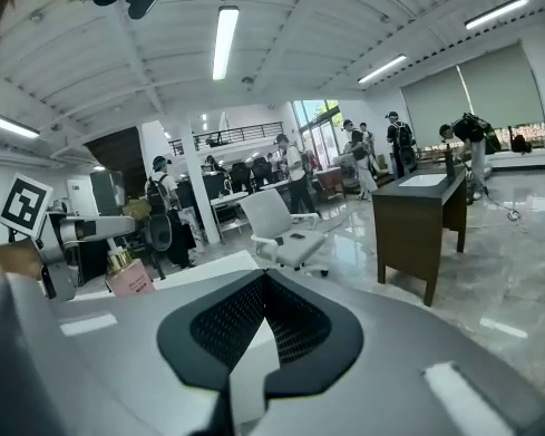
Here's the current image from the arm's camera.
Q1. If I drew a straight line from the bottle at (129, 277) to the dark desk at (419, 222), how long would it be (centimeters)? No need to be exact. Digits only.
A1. 118

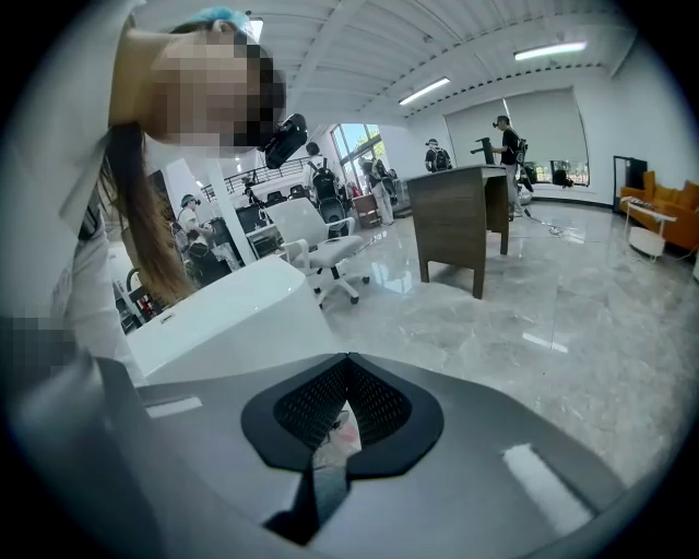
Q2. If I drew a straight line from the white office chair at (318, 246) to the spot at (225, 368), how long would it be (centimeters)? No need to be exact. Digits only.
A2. 112

